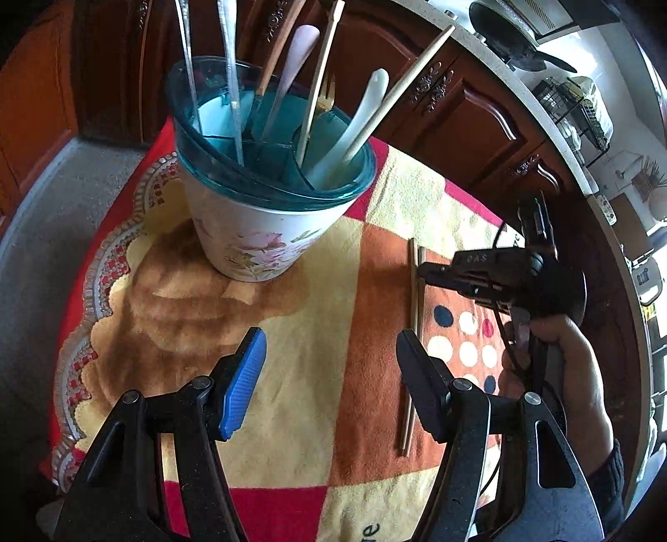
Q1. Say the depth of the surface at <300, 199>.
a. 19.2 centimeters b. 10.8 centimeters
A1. b. 10.8 centimeters

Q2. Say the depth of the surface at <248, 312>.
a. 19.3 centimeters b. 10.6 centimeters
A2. a. 19.3 centimeters

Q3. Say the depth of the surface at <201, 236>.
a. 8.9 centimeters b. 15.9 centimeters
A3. b. 15.9 centimeters

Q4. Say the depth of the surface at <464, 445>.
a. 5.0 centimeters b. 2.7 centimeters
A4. a. 5.0 centimeters

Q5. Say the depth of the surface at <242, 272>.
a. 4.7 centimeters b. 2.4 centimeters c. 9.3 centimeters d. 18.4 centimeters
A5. d. 18.4 centimeters

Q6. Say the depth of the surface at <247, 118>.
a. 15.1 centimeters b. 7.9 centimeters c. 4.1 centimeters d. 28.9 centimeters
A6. a. 15.1 centimeters

